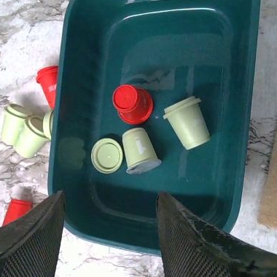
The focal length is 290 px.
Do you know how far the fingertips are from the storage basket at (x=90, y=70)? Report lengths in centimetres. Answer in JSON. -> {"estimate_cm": 19.4}
